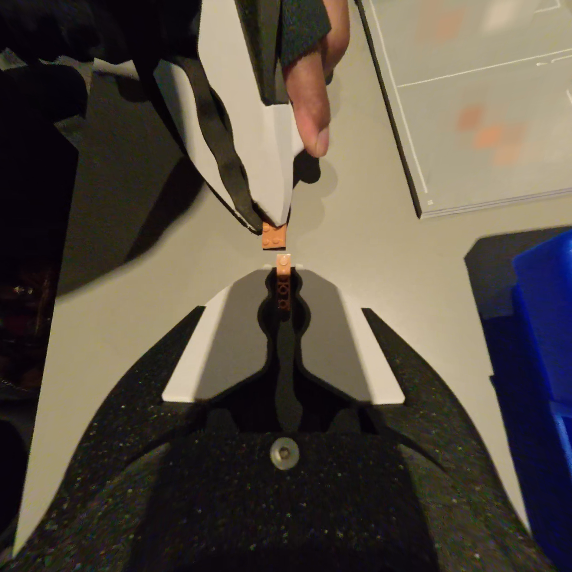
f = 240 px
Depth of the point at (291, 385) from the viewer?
138mm
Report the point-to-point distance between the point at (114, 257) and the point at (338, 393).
173mm
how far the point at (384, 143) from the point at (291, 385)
166mm
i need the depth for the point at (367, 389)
67mm
